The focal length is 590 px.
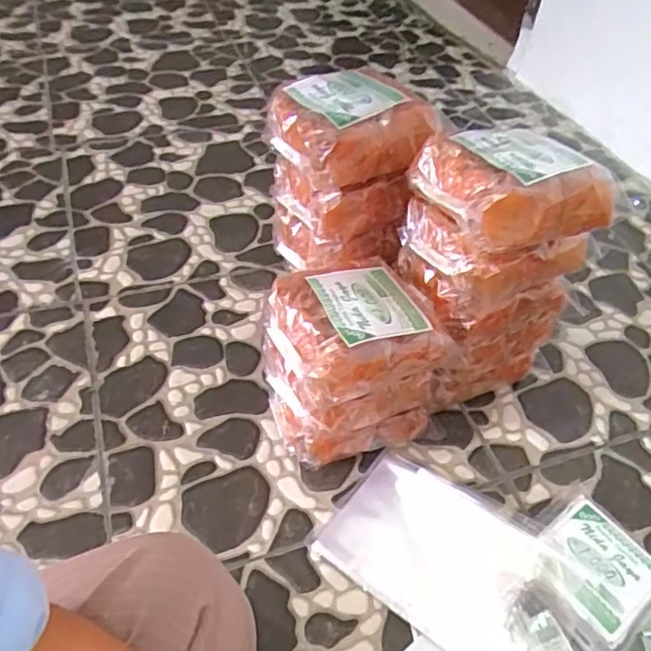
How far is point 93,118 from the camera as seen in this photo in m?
0.990

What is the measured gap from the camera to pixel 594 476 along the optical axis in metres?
0.619

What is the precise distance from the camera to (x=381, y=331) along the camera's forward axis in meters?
0.513

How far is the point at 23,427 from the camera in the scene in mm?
625

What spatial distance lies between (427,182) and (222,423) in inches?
13.31

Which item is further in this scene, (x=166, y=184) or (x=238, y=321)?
(x=166, y=184)

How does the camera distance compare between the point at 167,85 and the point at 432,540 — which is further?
the point at 167,85

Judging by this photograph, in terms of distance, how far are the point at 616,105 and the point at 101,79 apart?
0.905 metres

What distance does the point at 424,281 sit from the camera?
0.585 m

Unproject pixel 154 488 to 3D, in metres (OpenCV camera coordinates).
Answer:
(-0.172, 0.164, 0.592)

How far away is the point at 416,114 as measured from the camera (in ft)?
1.803

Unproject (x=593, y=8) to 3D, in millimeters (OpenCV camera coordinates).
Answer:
(452, -535, 993)

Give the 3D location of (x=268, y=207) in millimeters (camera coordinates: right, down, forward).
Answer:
(-86, -180, 898)

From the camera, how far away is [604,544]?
53.5 centimetres

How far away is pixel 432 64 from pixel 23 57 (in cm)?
76.5

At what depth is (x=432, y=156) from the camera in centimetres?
50.4

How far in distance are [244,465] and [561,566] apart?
318 millimetres

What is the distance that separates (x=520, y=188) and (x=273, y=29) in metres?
0.957

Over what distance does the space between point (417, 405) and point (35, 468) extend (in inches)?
15.47

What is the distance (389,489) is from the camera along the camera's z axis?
0.598 meters

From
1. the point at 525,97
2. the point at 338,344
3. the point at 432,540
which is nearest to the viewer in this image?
the point at 338,344

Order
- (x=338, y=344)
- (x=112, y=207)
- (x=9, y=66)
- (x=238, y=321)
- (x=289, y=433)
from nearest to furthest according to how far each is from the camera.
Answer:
(x=338, y=344)
(x=289, y=433)
(x=238, y=321)
(x=112, y=207)
(x=9, y=66)

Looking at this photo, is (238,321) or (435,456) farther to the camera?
(238,321)
